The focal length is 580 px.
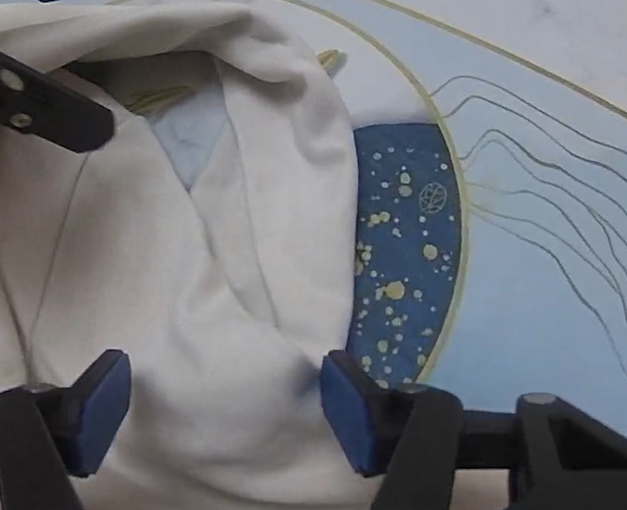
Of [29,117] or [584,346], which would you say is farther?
[584,346]

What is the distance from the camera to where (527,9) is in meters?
0.274

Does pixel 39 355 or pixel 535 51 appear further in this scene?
pixel 535 51

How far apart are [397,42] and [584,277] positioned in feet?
0.447

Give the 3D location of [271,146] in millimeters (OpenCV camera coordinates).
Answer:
(-16, -43, 234)

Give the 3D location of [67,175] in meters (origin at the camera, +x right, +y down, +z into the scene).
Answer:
(-0.096, -0.031, 0.217)

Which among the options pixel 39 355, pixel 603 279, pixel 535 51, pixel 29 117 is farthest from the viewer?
pixel 535 51

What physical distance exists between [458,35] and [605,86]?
7.7 centimetres

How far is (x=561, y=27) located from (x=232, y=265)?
206 millimetres

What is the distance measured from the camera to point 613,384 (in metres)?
0.205

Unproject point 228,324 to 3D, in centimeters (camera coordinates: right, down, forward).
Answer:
(-2.5, 2.1, 17.3)

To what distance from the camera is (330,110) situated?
0.232m

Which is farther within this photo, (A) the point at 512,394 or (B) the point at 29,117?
(A) the point at 512,394

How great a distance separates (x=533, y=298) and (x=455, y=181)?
57 millimetres

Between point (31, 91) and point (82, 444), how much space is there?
0.113 metres

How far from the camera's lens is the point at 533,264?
224 mm

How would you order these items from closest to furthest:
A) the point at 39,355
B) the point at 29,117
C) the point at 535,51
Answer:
the point at 29,117 → the point at 39,355 → the point at 535,51

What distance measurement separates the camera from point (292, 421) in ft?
0.545

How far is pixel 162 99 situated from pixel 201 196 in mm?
56

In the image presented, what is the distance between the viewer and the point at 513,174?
0.239 metres

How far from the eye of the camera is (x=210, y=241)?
0.216 metres

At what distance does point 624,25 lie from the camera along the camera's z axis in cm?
27.0

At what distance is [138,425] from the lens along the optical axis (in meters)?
0.163
